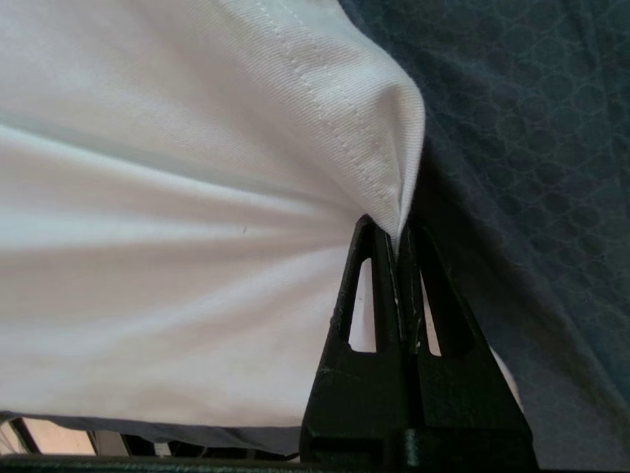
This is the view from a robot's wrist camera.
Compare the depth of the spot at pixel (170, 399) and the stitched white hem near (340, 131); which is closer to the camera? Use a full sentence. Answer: In the comparison between the spot at pixel (170, 399) and the stitched white hem near (340, 131), the closer to the camera is the stitched white hem near (340, 131).
